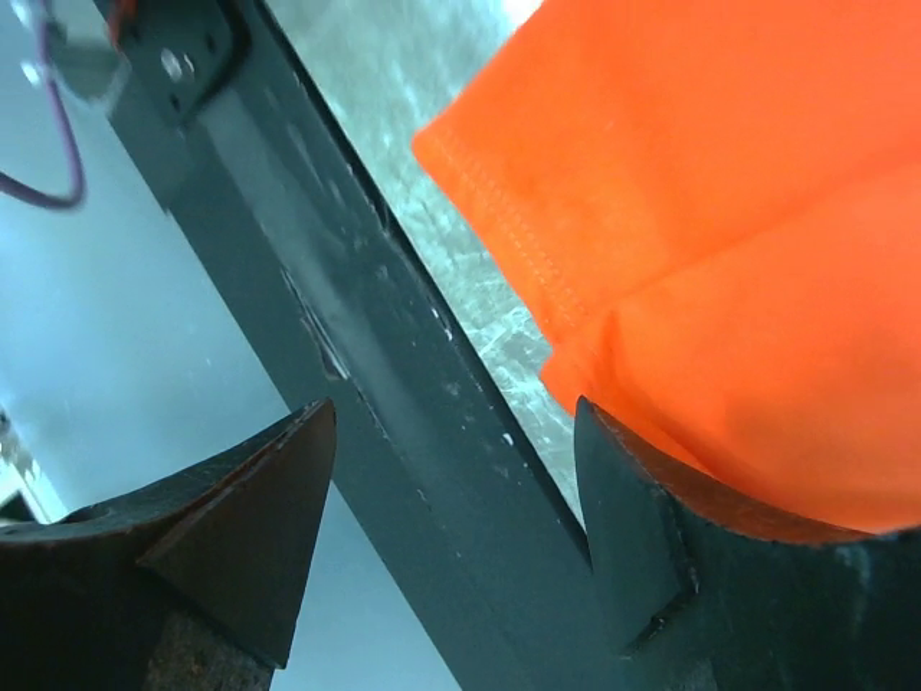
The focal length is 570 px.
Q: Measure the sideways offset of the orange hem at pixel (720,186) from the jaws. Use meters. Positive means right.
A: 0.08
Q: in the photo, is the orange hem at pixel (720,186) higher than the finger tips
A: yes
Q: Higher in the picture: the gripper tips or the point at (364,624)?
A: the gripper tips
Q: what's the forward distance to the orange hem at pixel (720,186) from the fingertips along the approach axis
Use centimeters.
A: 7
